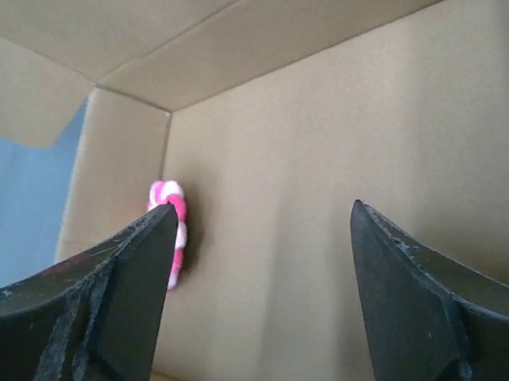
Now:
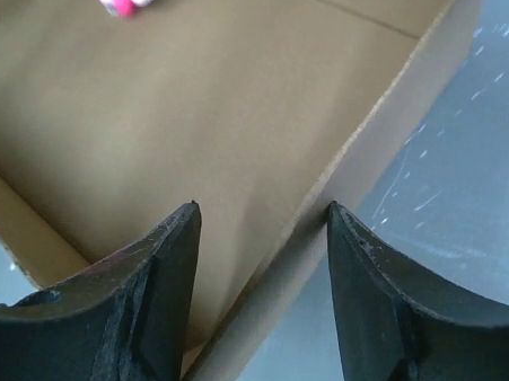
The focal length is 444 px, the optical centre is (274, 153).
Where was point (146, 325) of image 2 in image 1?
on the gripper
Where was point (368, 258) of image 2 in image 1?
on the gripper
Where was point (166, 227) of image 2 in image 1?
on the gripper
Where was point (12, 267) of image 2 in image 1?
hidden
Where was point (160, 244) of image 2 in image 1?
on the gripper
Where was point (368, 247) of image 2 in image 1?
on the gripper
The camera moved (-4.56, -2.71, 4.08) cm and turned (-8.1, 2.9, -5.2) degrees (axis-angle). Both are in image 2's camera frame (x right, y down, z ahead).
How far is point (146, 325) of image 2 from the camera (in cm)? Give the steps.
Same point in image 1: it moves with the camera, so can't triangulate
Estimated depth ≈ 8.2 cm
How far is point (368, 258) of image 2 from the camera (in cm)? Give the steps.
Same point in image 1: it moves with the camera, so can't triangulate
Estimated depth ≈ 9.7 cm
